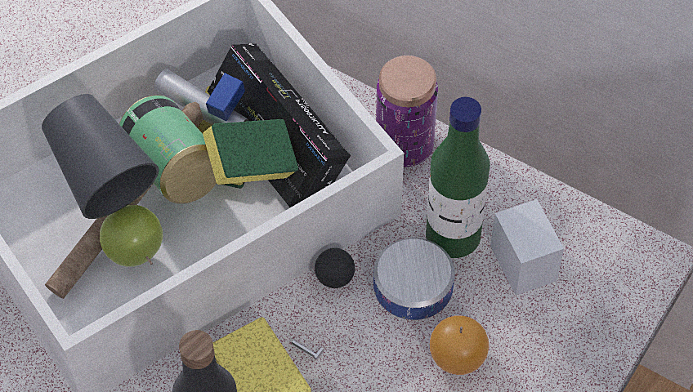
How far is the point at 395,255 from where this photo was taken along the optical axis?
1.665 m

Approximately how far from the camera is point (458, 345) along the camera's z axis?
5.203ft

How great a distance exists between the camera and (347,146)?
1.735 m

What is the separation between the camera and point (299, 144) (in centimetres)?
169.1

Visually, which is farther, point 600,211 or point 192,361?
point 600,211

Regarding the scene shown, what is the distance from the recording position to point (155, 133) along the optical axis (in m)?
1.665

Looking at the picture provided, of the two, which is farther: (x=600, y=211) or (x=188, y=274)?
(x=600, y=211)

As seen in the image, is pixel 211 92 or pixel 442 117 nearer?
pixel 211 92

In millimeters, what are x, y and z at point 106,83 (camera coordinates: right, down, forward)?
(-264, -124, 1742)

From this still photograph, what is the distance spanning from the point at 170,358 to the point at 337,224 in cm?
22.2

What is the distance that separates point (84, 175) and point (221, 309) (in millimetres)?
202

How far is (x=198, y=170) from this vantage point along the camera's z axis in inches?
65.37

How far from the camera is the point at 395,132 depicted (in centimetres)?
171.0

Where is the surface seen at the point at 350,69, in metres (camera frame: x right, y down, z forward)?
(0.007, -0.191, 2.376)

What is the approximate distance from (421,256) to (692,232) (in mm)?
672

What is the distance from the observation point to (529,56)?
2110mm

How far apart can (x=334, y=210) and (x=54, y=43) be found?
450mm
